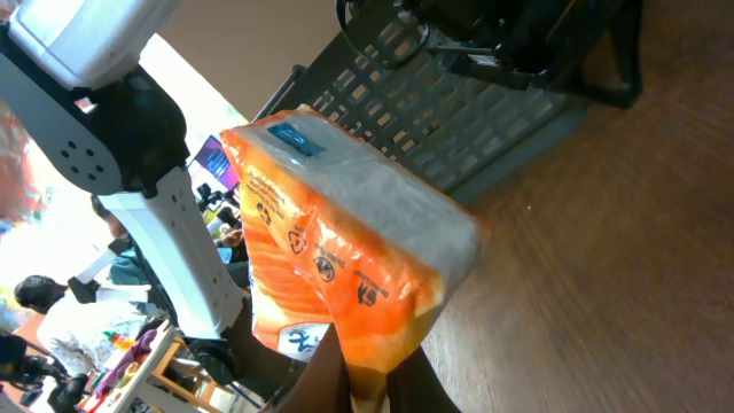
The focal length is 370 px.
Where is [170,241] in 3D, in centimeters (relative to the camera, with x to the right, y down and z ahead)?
(-17.9, 3.3, 34.2)

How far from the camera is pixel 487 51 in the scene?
20.2cm

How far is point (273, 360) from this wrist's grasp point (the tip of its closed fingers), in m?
0.430

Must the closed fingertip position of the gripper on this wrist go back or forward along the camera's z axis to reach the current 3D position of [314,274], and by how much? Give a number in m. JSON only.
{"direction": "back", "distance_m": 0.018}

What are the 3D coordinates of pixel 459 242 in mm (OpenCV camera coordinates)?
(20, 8, 77)

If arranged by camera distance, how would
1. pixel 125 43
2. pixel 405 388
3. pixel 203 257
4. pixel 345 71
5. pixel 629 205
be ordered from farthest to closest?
pixel 345 71 → pixel 203 257 → pixel 629 205 → pixel 125 43 → pixel 405 388

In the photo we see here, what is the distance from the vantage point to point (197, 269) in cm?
37.1

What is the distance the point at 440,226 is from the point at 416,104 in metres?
0.386

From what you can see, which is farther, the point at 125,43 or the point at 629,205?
the point at 629,205

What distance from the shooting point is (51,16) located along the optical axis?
24.2 cm

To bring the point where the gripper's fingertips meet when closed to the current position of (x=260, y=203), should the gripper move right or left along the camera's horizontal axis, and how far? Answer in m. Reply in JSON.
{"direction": "left", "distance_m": 0.023}

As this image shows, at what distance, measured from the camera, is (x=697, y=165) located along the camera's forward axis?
294mm

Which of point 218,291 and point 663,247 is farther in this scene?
point 218,291

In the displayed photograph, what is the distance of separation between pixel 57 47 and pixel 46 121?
0.057m

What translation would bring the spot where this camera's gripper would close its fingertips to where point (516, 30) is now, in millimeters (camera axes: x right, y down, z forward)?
(79, -125, 96)

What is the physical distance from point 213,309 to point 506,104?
1.320ft

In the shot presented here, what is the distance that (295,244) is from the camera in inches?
3.14

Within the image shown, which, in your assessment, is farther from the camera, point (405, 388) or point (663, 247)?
point (663, 247)

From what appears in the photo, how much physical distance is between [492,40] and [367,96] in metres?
0.247

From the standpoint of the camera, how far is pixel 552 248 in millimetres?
349

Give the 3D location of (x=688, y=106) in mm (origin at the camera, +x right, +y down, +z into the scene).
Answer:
(303, -92, 343)

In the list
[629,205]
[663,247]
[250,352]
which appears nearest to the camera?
[663,247]

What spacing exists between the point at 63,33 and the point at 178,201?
5.93 inches

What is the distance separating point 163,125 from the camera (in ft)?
1.045

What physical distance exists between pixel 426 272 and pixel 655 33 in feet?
1.879

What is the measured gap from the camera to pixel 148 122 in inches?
12.07

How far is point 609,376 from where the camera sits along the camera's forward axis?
23.9 cm
